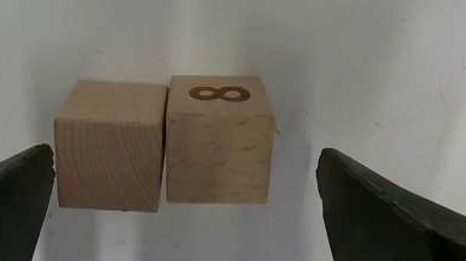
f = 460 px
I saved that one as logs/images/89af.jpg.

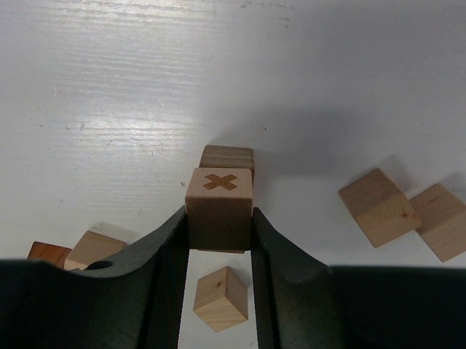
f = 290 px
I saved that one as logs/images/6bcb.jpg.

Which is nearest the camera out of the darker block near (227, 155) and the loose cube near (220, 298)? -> darker block
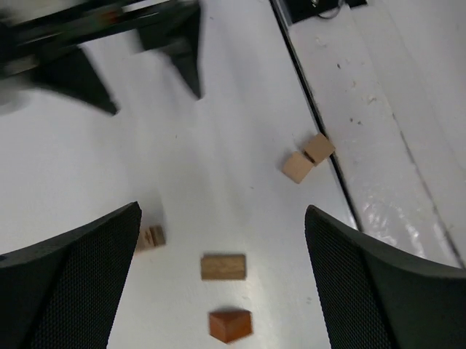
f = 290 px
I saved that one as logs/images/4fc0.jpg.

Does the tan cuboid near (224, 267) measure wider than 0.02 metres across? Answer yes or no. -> yes
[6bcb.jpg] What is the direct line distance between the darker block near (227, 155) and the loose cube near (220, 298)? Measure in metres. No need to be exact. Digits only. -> 0.10
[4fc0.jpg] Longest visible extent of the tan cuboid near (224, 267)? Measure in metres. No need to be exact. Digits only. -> 0.06
